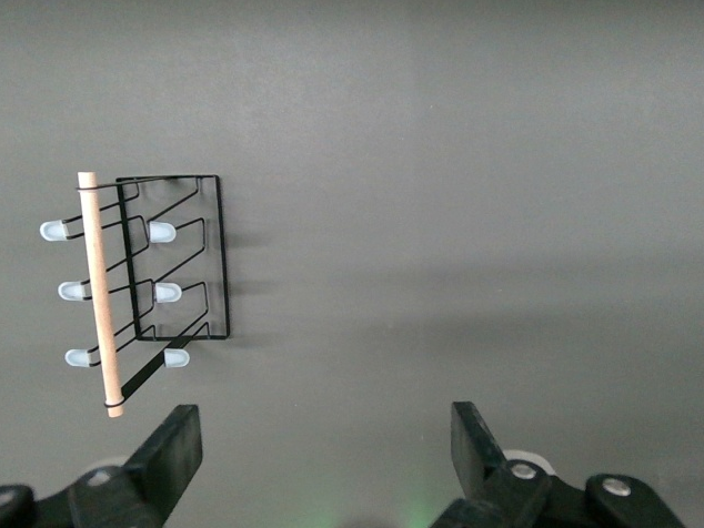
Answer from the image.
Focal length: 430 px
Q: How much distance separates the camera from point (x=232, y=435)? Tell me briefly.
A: Maybe 64.1 cm.
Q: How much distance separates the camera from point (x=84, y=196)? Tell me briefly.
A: Maybe 39.4 cm.
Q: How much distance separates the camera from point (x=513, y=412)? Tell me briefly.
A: Maybe 61.9 cm.
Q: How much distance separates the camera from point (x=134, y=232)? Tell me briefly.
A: Maybe 57.7 cm.
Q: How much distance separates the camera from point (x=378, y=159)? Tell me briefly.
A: Maybe 54.7 cm.
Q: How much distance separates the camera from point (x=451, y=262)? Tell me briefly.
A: Maybe 57.3 cm.
